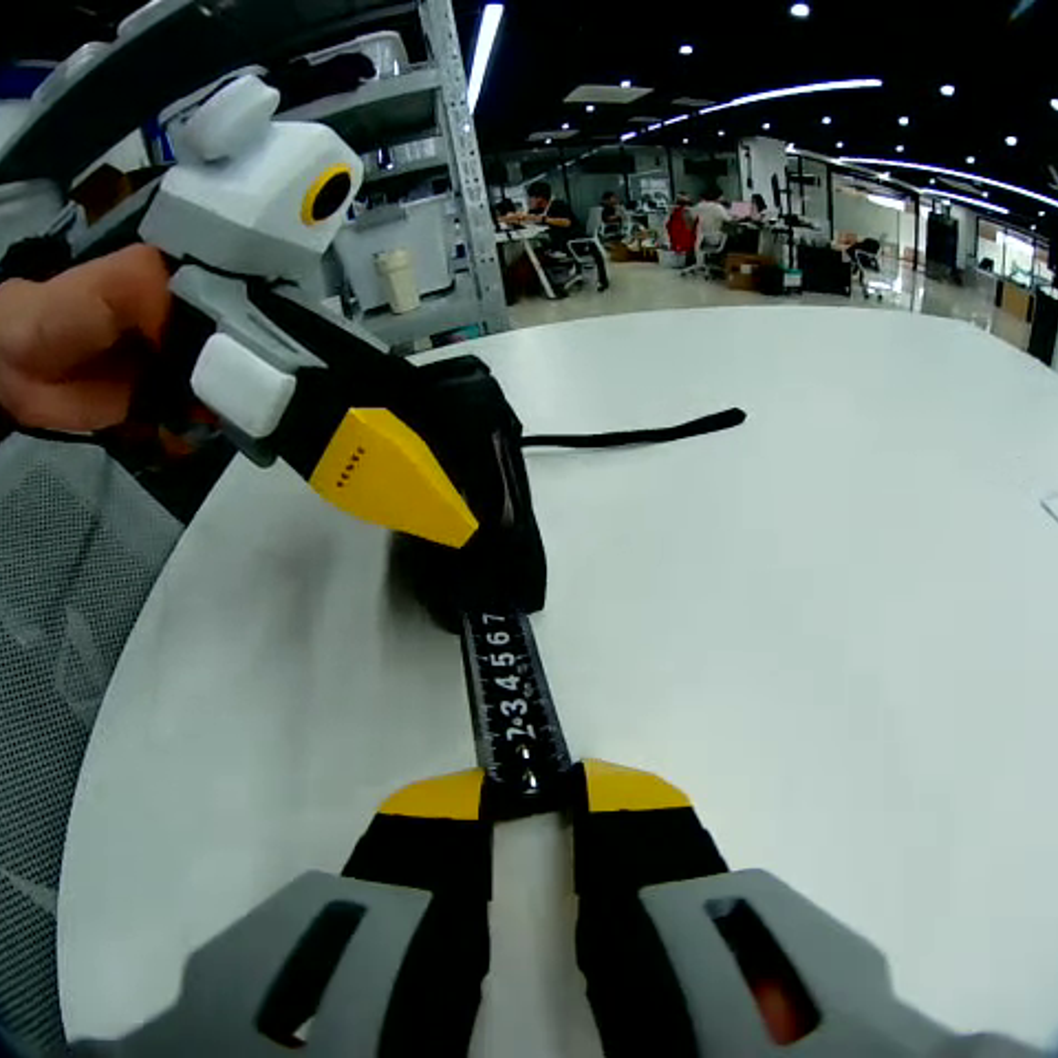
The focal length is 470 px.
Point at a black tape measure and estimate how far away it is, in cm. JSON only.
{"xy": [523, 754], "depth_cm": 11.6}
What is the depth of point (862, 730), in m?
0.12
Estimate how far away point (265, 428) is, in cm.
11.3
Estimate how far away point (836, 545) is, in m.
0.18
